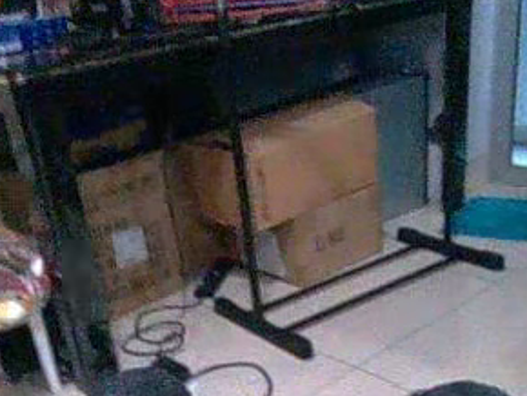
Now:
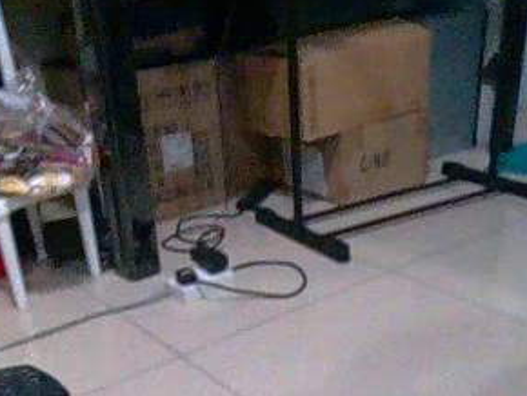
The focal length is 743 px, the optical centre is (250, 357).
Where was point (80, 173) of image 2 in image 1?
[31, 302]
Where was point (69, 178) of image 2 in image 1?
[20, 309]
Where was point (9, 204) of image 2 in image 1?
out of view
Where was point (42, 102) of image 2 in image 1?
out of view
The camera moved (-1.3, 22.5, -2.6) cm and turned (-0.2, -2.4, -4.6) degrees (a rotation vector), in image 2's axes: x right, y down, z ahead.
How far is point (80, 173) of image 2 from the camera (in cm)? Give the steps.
Same point in image 1: (31, 302)
Lens distortion: small
Corrected for the turn = (31, 302) rotated by (0.2, 2.4, 4.6) degrees = (69, 284)
Disparity in y = 284 - 173 = 111 px
Pixels from centre = 284 - 357 = -73 px
Depth = (focal length * move down - pixels from centre * move ahead) / disparity = (743 * 22.5 - (-73) * (-2.6)) / 111 = (16717.5 - 189.8) / 111 = 16527.7 / 111 = 148.9 cm
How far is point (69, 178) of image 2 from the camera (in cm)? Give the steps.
Same point in image 1: (20, 309)
Lens distortion: small
Corrected for the turn = (20, 309) rotated by (0.2, 2.4, 4.6) degrees = (58, 290)
Disparity in y = 290 - 178 = 112 px
Pixels from centre = 290 - 357 = -67 px
Depth = (focal length * move down - pixels from centre * move ahead) / disparity = (743 * 22.5 - (-67) * (-2.6)) / 112 = (16717.5 - 174.2) / 112 = 16543.3 / 112 = 147.7 cm
